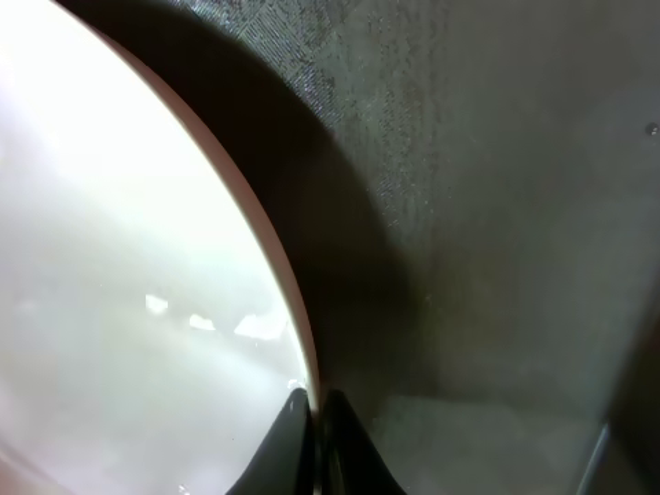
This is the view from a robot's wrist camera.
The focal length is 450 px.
the spot at pixel x=391, y=184 camera depth	0.085 metres
Distance (the spot at pixel x=605, y=281, the spot at pixel x=391, y=184)	0.041 metres
direct distance the spot at pixel x=47, y=424–the spot at pixel x=567, y=149	0.176 metres
